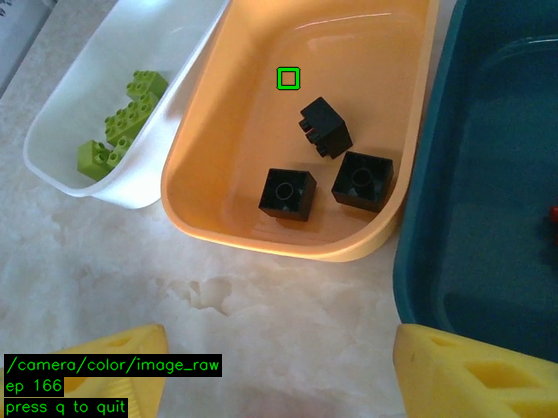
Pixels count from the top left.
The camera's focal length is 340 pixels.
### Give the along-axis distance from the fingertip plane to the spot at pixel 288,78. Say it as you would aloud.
two hundred sixty-three millimetres

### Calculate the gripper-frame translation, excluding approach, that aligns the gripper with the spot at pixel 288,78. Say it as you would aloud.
nine millimetres right, forty-seven millimetres up

